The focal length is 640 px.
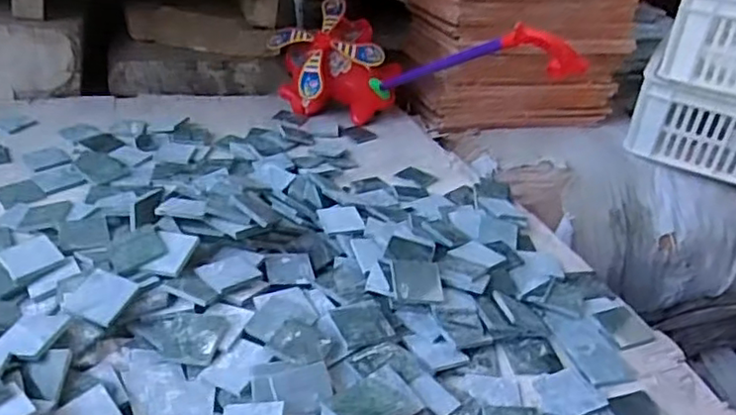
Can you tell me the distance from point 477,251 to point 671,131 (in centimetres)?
58.9

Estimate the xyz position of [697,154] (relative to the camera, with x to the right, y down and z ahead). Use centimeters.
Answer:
(57.6, -9.3, 114.1)

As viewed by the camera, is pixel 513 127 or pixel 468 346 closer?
pixel 468 346

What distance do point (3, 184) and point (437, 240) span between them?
562 mm

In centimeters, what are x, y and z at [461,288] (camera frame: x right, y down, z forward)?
(9.4, 8.2, 65.0)

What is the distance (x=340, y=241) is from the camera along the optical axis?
28.83 inches

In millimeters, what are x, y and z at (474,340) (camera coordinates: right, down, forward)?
(102, 128, 621)

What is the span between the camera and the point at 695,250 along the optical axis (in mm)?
1125

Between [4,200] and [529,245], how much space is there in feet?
2.163

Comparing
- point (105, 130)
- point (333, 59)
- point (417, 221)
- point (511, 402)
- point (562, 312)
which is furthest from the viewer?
point (333, 59)

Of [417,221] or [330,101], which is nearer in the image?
[417,221]

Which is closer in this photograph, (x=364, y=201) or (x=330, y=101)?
(x=364, y=201)

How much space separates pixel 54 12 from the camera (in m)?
1.183

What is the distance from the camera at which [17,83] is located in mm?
1034

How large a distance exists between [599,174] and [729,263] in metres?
0.297

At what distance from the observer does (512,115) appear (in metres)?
1.179

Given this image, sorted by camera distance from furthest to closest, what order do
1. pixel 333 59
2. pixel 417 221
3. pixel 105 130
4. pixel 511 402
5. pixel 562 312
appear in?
pixel 333 59 > pixel 105 130 > pixel 417 221 > pixel 562 312 > pixel 511 402

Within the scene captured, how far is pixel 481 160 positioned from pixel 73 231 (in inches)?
25.46

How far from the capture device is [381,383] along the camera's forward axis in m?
0.532

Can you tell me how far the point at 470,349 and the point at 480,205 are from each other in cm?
26.8

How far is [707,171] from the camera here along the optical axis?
3.793ft

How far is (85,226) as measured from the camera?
27.98 inches

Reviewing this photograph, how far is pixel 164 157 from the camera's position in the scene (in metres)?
0.910
